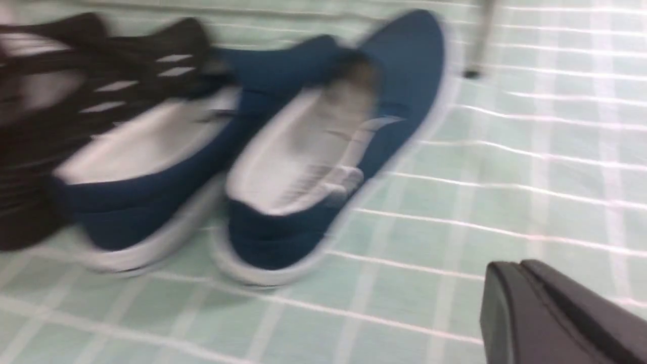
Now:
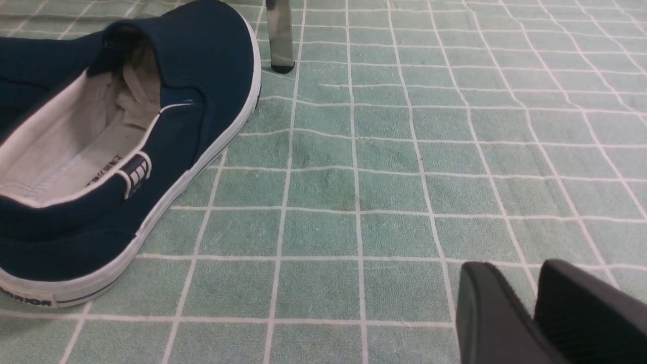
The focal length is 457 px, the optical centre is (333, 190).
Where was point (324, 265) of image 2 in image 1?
hidden
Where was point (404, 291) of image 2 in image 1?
hidden
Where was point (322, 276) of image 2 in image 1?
hidden
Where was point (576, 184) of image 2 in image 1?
out of view
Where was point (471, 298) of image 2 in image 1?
on the gripper
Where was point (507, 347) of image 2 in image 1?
on the gripper
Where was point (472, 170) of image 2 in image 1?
out of view
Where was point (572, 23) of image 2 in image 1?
out of view
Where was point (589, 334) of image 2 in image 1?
on the gripper
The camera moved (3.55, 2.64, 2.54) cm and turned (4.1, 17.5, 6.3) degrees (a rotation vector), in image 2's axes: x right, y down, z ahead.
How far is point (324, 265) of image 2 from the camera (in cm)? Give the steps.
In image 1: hidden, so can't triangulate
Estimated depth ≈ 29.1 cm
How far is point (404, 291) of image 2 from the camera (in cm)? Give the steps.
In image 1: hidden, so can't triangulate
Estimated depth ≈ 27.8 cm
